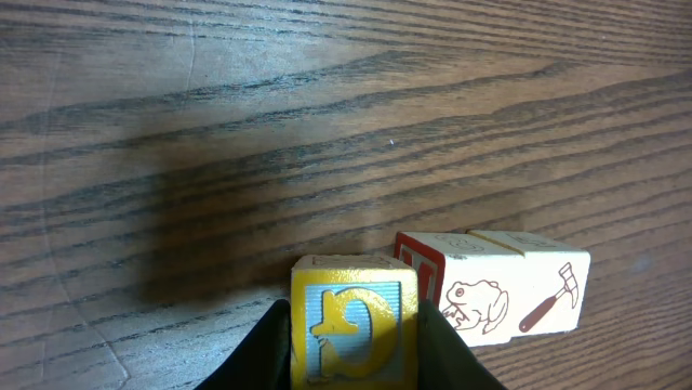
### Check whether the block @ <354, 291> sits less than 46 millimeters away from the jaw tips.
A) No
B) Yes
B)

